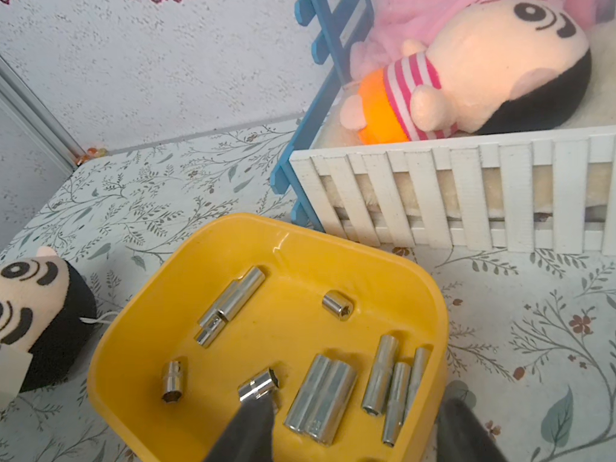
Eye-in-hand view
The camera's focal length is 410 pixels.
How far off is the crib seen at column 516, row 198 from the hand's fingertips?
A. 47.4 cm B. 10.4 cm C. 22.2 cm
C.
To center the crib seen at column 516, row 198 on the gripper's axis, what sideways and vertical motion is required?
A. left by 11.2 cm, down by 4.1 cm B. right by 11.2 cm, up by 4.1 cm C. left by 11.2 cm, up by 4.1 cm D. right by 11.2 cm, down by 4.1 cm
D.
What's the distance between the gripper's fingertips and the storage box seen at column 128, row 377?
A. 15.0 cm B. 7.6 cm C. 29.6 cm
C.
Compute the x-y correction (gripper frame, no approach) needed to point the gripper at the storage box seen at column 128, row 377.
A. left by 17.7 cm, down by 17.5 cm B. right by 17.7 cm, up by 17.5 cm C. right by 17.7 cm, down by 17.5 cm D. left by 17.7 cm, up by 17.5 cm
A.
